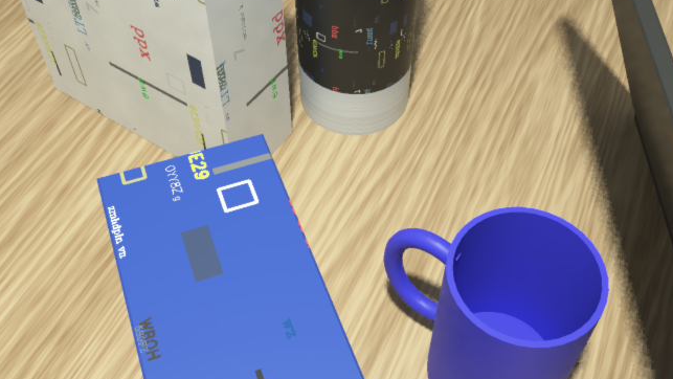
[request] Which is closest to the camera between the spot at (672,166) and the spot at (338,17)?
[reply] spot at (672,166)
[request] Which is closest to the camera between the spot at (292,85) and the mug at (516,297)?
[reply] mug at (516,297)
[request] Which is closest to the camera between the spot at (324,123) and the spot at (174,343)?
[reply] spot at (174,343)
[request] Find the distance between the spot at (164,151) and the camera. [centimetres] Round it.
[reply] 53
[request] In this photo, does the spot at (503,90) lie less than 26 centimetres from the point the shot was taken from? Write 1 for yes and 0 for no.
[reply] 0
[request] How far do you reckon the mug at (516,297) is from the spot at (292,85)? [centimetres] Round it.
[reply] 23
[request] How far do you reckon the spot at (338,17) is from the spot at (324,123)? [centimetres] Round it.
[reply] 10
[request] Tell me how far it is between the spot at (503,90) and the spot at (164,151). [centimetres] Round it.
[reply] 24
